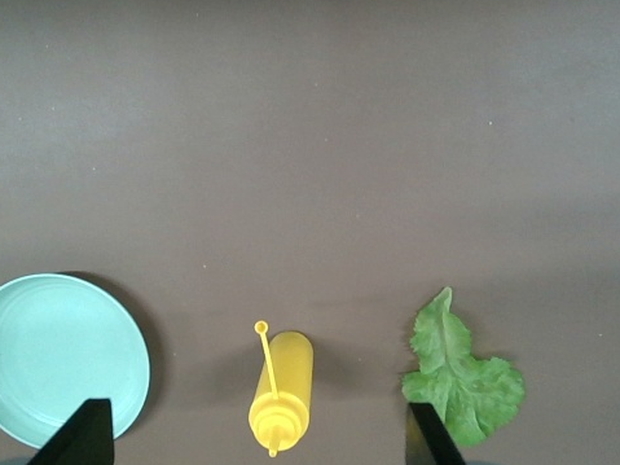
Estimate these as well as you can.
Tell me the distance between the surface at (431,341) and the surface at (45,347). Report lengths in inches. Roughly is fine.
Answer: 16 in.
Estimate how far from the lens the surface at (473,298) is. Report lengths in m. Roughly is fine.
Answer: 0.51 m.
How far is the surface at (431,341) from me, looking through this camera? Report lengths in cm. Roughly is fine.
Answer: 51 cm.
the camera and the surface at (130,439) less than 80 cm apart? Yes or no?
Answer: Yes.
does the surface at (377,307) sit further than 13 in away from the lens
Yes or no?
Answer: Yes.
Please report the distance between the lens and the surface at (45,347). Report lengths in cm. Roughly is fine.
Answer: 53 cm.
